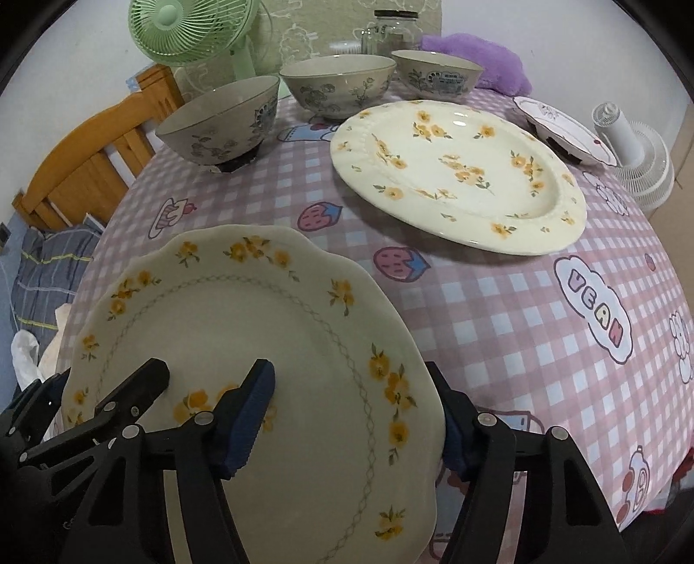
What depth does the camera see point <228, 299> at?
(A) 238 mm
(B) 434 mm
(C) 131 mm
C
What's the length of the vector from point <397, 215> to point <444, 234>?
26 mm
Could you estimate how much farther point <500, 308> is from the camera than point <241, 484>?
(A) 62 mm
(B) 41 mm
B
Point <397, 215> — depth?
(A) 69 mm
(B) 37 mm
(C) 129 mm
C
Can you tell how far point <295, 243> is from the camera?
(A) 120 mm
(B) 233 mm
A
